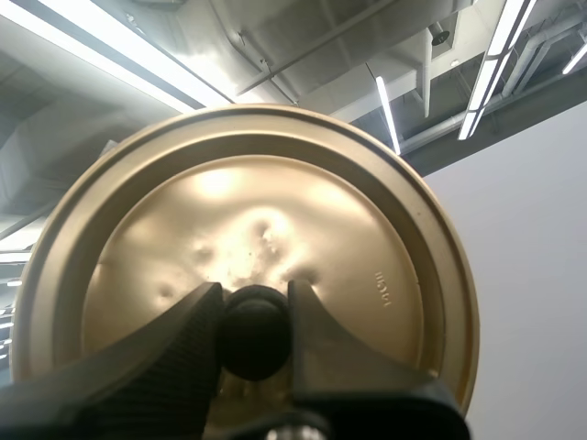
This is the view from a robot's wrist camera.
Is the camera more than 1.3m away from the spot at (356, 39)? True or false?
true
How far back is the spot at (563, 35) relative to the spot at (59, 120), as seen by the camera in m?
0.38
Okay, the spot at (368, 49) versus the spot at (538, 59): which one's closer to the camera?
spot at (368, 49)
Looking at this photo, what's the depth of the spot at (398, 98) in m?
3.47
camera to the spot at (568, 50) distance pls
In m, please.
3.11
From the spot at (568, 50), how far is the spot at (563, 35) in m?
0.67
